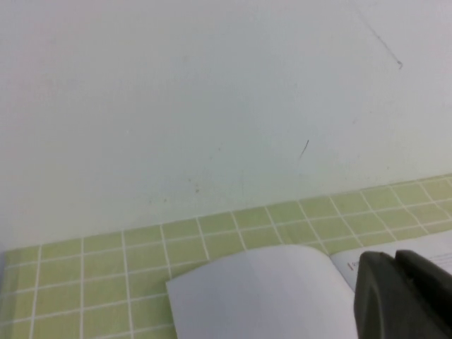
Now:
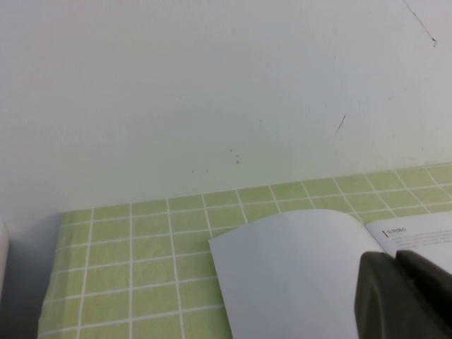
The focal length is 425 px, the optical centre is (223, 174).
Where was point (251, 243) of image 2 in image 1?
[212, 281]
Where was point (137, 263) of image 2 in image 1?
[88, 311]
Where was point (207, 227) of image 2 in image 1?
[165, 264]
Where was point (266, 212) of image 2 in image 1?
[229, 243]
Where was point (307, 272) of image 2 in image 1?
[270, 315]
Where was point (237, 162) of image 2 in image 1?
[197, 190]
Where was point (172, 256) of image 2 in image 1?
[127, 301]
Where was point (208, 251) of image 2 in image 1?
[166, 294]
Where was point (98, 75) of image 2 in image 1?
[38, 108]
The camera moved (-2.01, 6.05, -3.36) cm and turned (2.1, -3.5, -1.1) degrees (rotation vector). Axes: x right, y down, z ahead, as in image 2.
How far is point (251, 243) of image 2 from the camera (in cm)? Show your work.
Same point in image 1: (212, 281)
Lens distortion: small
Corrected for the turn = (212, 281) rotated by (-2.1, 3.5, 1.1) degrees = (236, 298)
Shift in y = 298 - 243 = 55 px
Pixels from centre = 298 - 174 = 124 px
Depth = (focal length × move down - pixels from centre × move ahead) / shift = (425 × 6.05 - 124 × (-3.36)) / 55 = (2571.25 - (-416.64)) / 55 = 2987.89 / 55 = 54.3 cm
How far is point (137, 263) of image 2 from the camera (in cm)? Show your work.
Same point in image 1: (88, 311)
Lens distortion: small
Corrected for the turn = (88, 311) rotated by (-2.1, 3.5, 1.1) degrees = (112, 323)
Shift in y = 323 - 263 = 60 px
Pixels from centre = 323 - 174 = 149 px
Depth = (focal length × move down - pixels from centre × move ahead) / shift = (425 × 6.05 - 149 × (-3.36)) / 60 = (2571.25 - (-500.64)) / 60 = 3071.89 / 60 = 51.2 cm
